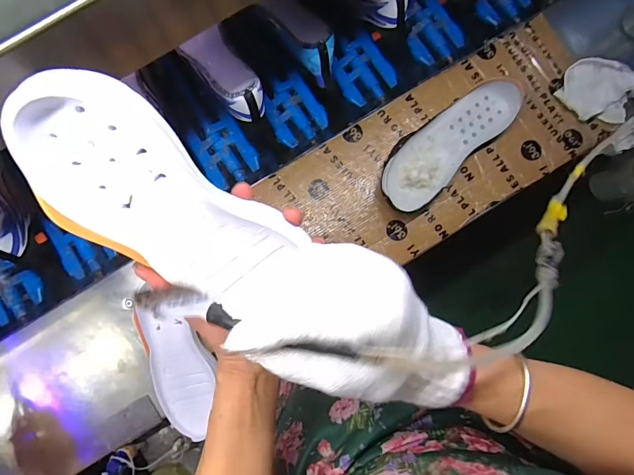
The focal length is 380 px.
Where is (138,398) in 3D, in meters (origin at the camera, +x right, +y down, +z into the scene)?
(-0.273, 0.247, 0.584)

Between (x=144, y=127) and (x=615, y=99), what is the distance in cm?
68.2

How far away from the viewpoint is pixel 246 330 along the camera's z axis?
8.49 inches

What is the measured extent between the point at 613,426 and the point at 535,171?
1.454ft

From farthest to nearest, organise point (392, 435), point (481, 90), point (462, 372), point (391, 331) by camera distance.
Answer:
point (481, 90), point (392, 435), point (462, 372), point (391, 331)

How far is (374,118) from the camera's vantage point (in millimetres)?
609

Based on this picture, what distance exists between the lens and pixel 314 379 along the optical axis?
221 millimetres

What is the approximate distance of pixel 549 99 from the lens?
0.60m

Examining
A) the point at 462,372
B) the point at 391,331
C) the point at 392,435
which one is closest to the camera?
the point at 391,331

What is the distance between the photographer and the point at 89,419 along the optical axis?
58.9 cm

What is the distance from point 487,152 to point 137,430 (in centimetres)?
68.8

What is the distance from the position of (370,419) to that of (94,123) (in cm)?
31.4

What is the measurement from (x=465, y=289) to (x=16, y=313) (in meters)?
0.86

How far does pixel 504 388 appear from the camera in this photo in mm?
257

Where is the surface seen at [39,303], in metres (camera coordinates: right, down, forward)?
(-0.452, 0.107, 0.623)

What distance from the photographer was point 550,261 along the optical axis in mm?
352

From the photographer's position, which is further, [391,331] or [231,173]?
[231,173]

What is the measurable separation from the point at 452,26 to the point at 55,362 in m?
0.86

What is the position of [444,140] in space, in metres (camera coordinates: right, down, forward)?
(0.196, -0.148, 0.585)

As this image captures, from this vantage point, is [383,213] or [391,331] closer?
[391,331]

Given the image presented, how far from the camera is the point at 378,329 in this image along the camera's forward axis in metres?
0.20

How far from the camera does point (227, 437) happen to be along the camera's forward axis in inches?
12.36

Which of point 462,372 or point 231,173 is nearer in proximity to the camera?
point 462,372
